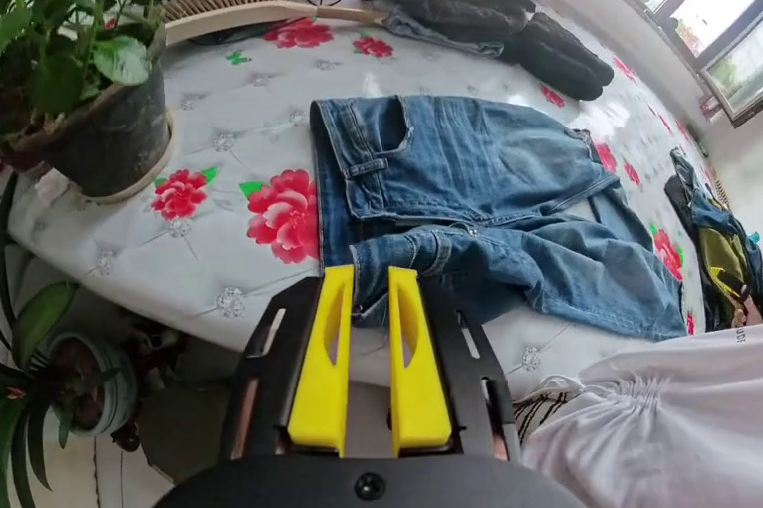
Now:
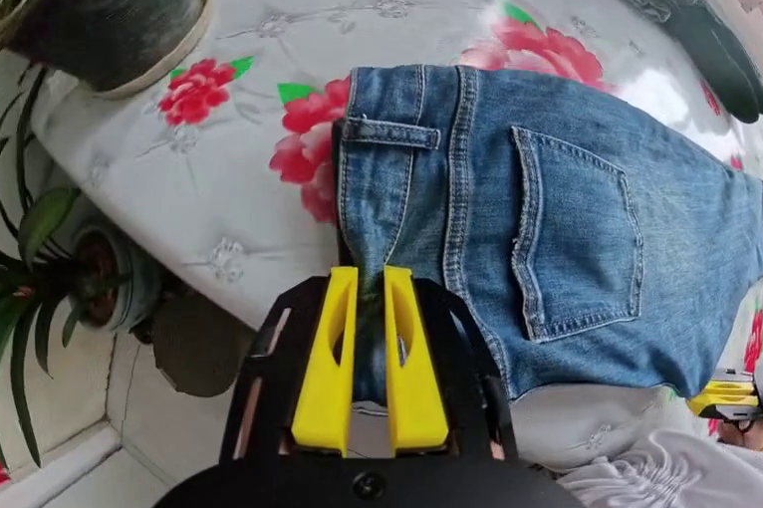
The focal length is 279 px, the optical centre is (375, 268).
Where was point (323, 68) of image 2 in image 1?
[265, 169]
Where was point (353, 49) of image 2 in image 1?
[281, 154]
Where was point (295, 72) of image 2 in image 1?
[248, 174]
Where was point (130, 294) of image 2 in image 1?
[115, 391]
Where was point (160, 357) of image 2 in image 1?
[151, 454]
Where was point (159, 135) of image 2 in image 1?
[160, 227]
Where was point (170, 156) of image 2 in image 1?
[173, 241]
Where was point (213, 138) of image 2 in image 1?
[204, 225]
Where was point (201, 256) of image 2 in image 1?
[211, 304]
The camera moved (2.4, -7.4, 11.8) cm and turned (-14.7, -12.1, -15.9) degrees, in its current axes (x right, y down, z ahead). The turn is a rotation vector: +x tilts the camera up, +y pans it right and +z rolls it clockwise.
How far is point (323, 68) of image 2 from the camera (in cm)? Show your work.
In image 1: (265, 169)
Lens distortion: too large to triangulate
Depth by eye ≈ 21.6 cm
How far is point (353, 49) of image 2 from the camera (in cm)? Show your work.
In image 1: (281, 154)
Lens distortion: too large to triangulate
Depth by eye ≈ 21.6 cm
